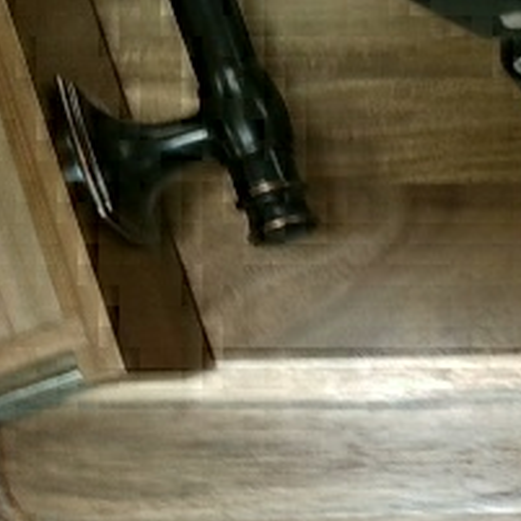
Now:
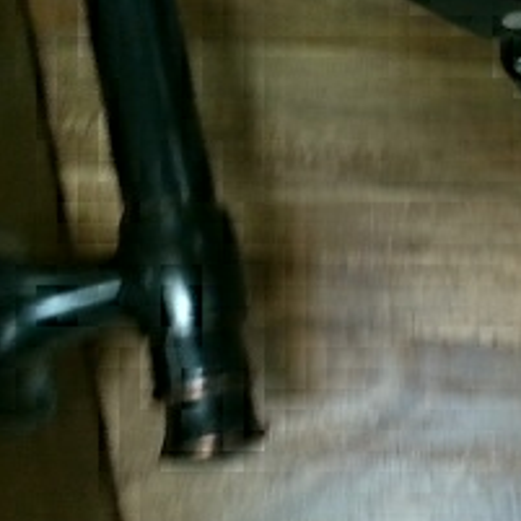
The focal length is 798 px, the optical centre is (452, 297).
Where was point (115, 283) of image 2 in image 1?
[203, 130]
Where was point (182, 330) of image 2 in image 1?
[253, 153]
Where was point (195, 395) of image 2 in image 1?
[267, 195]
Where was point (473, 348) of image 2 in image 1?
[454, 186]
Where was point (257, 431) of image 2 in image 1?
[312, 223]
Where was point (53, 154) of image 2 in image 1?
[124, 77]
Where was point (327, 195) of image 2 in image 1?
[332, 85]
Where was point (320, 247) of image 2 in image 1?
[331, 124]
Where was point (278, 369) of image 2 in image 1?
hidden
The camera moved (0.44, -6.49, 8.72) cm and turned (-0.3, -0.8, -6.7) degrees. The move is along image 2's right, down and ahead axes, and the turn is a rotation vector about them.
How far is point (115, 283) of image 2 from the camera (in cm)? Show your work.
Match in image 1: (203, 130)
Lens distortion: small
Without the rotation = (203, 130) rotated by (0.3, 0.8, 6.7) degrees = (236, 99)
Parallax in y = 99 - 283 = -184 px
Pixels from centre = 99 - 297 = -198 px
Depth = (focal length × move down - pixels from centre × move ahead) / parallax = (798 × (-6.49) - (-198) × 8.72) / (-184) = (-5179.02 - (-1726.56)) / (-184) = -3452.46 / (-184) = 18.8 cm
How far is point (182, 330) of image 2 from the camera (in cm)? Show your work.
Match in image 1: (253, 153)
Lens distortion: small
Without the rotation = (253, 153) rotated by (0.3, 0.8, 6.7) degrees = (283, 128)
Parallax in y = 128 - 330 = -202 px
Pixels from centre = 128 - 297 = -169 px
Depth = (focal length × move down - pixels from centre × move ahead) / parallax = (798 × (-6.49) - (-169) × 8.72) / (-202) = (-5179.02 - (-1473.68)) / (-202) = -3705.34 / (-202) = 18.3 cm
